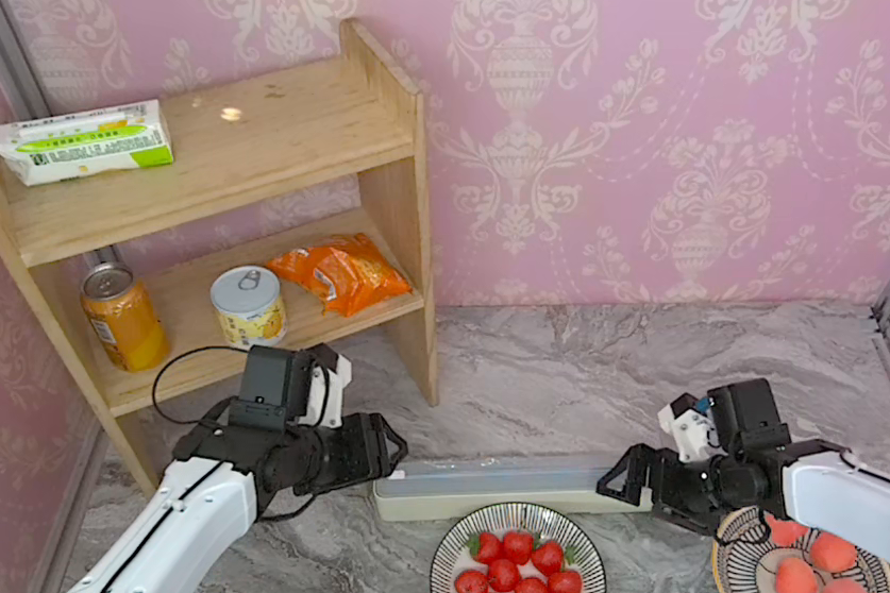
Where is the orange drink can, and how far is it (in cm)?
(122, 314), 79.8 cm
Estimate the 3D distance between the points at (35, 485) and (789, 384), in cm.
102.2
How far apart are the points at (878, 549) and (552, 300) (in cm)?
73.3
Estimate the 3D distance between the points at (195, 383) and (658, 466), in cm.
52.0
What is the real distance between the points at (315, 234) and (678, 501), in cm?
56.1
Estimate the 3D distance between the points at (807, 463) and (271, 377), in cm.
47.0
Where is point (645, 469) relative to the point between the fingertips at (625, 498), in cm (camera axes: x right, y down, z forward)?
0.5, -4.5, -8.6
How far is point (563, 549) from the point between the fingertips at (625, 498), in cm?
9.7
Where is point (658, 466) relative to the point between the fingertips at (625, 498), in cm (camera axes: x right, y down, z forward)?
1.9, -4.8, -8.6
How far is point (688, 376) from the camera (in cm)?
115.0
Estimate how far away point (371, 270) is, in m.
0.91
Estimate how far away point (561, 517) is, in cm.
95.9
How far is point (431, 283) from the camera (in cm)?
93.3
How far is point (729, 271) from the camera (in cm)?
120.4
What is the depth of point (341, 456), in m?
0.76
